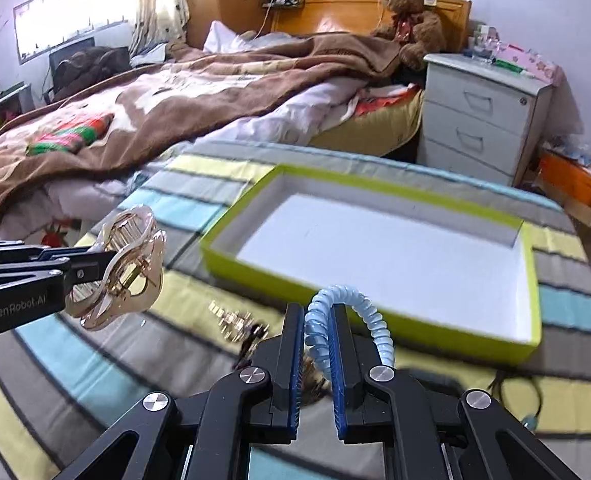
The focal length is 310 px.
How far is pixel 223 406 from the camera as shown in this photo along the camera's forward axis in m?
0.062

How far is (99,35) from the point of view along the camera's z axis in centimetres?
177.0

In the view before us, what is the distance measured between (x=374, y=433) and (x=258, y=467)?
0.134m

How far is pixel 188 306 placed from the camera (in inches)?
9.64

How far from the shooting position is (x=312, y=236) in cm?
29.9

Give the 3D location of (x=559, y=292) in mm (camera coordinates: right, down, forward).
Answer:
(254, 53, 220)

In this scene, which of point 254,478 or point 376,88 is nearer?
point 254,478

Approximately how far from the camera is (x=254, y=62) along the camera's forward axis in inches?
45.30

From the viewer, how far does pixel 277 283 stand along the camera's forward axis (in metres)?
0.230

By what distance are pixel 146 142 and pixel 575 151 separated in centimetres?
141.3

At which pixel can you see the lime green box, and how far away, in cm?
(534, 280), 19.9 cm

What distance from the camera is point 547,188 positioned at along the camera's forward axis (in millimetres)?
847

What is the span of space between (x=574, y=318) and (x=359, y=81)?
943mm

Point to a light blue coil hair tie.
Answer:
[351, 316]

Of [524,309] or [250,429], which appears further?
[524,309]

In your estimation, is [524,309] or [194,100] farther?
[194,100]

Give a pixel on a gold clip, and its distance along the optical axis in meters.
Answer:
(234, 321), 0.234 meters

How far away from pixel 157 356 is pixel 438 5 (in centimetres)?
152.3

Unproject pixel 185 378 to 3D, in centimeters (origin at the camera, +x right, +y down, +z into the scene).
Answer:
(-7.9, 9.8, 19.7)

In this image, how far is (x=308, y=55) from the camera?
1181mm
